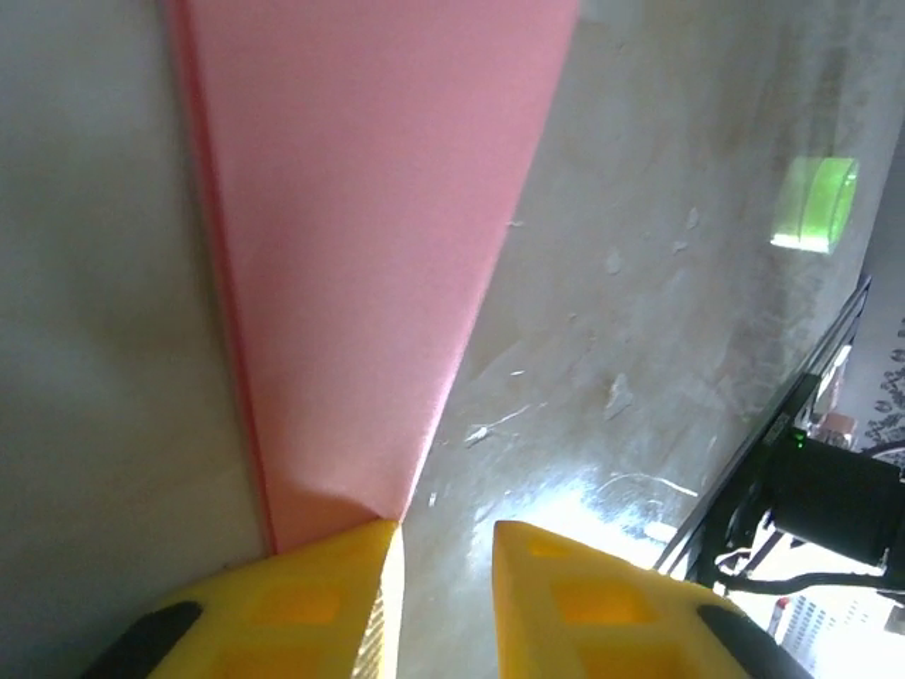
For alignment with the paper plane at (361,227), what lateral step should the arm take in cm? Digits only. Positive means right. -1.2
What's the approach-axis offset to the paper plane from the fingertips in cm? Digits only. 0.5
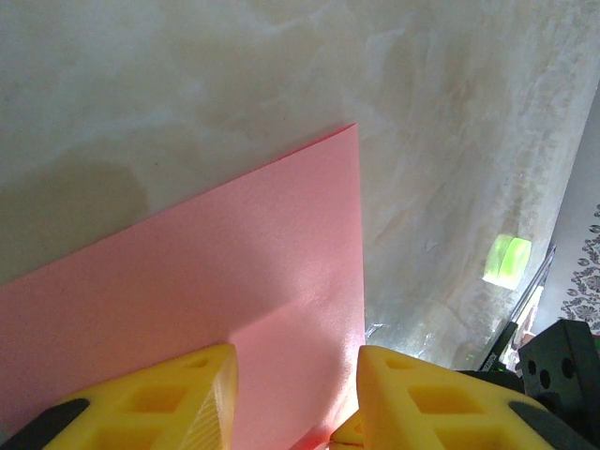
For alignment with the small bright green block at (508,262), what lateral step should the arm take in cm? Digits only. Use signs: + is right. +18.5
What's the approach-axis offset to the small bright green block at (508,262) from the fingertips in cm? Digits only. 20.6
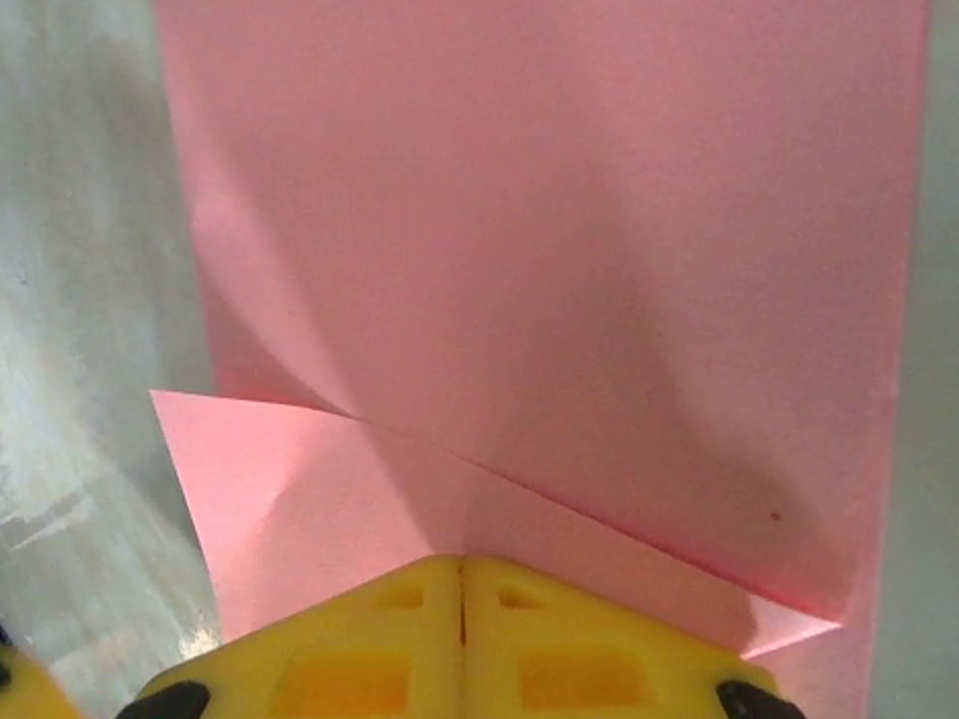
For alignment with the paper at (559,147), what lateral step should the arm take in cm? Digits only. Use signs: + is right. +0.9
